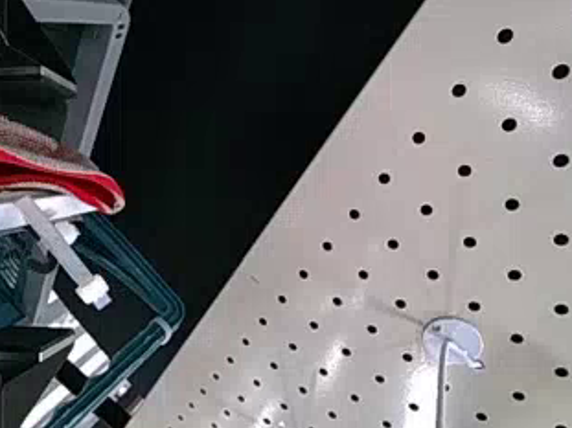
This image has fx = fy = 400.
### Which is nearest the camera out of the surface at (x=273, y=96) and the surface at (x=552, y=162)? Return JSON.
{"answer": "surface at (x=552, y=162)"}

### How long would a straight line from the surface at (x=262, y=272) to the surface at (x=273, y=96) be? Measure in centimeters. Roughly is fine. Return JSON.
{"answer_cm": 13}

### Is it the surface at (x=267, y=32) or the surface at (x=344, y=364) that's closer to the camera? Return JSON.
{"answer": "surface at (x=267, y=32)"}

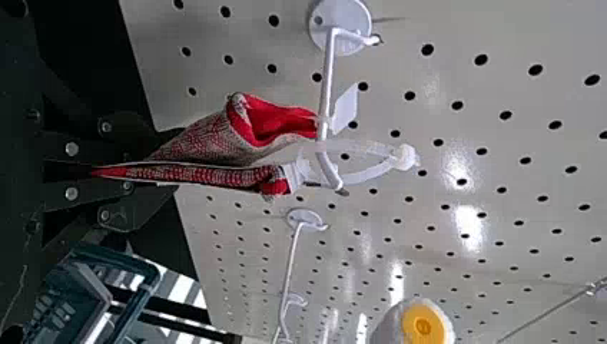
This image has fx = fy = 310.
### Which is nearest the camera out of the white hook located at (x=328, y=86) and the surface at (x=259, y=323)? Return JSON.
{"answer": "white hook located at (x=328, y=86)"}

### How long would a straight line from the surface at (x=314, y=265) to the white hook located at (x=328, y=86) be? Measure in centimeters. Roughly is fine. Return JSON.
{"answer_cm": 26}

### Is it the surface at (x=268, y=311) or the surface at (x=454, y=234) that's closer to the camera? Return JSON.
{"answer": "surface at (x=454, y=234)"}

